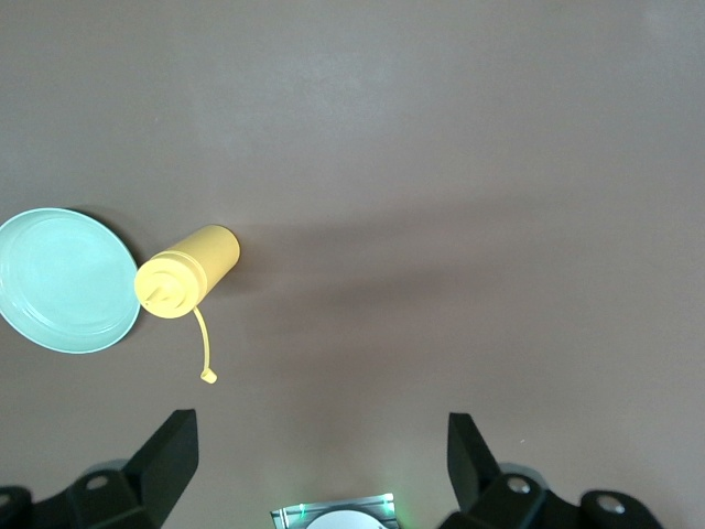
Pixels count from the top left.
**Question:** Is the yellow squeeze bottle less than 460 mm from where the fingers end?
[1] Yes [2] No
**Answer:** [1] Yes

